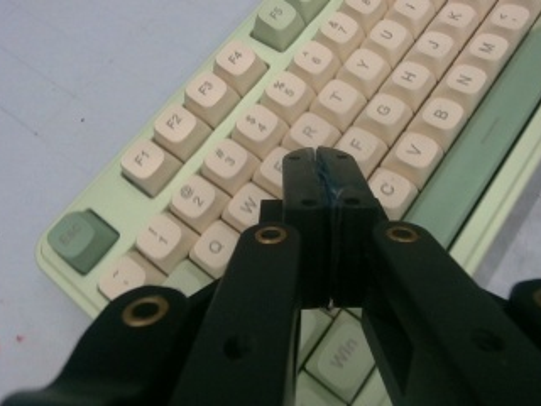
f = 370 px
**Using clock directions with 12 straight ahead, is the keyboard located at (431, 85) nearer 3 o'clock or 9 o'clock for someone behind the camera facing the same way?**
3 o'clock

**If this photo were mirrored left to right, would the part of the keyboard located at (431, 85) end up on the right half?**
no

